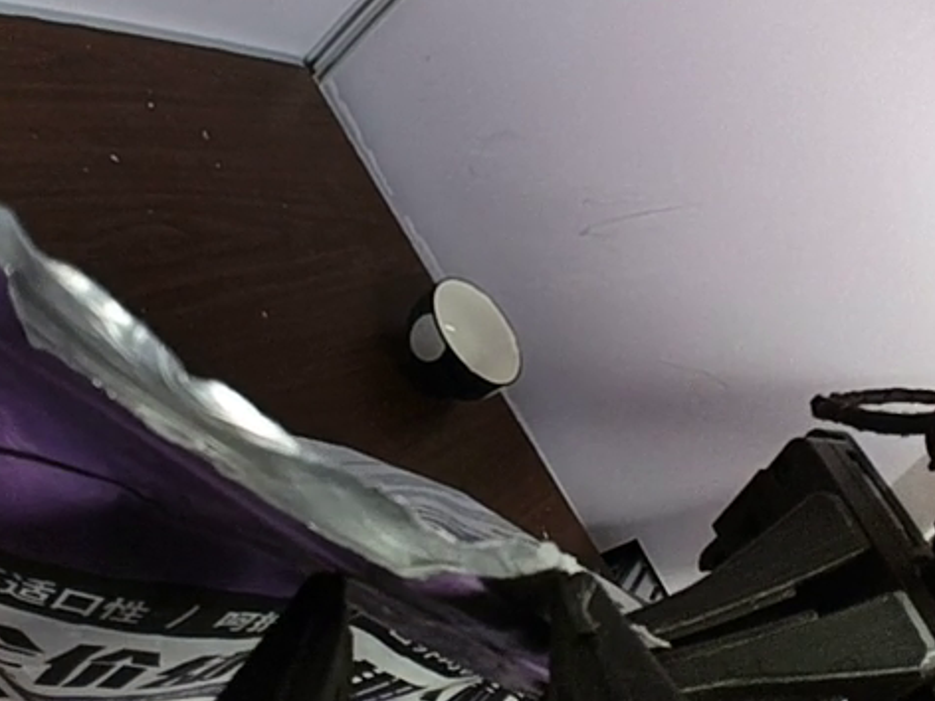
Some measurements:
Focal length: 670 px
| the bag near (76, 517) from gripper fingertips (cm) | 6.0 |
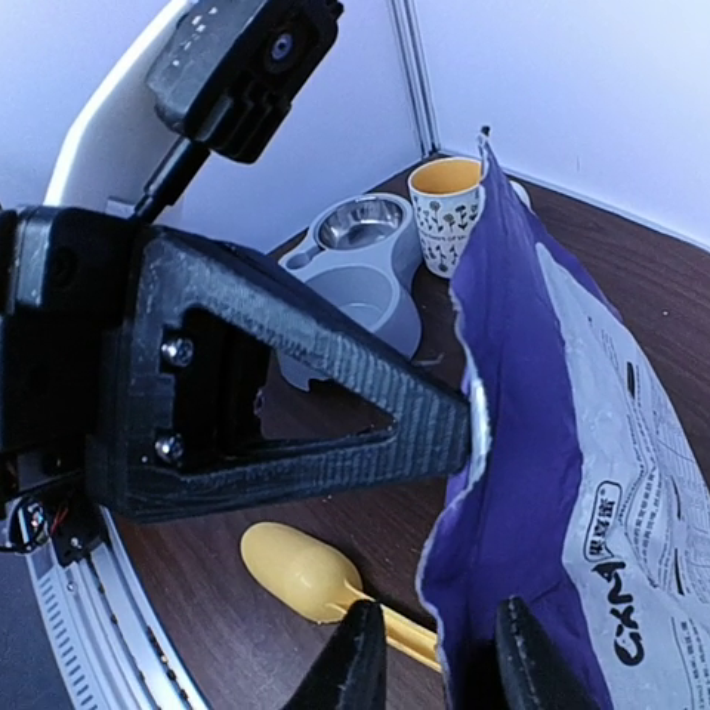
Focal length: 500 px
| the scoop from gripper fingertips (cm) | 28.6 |
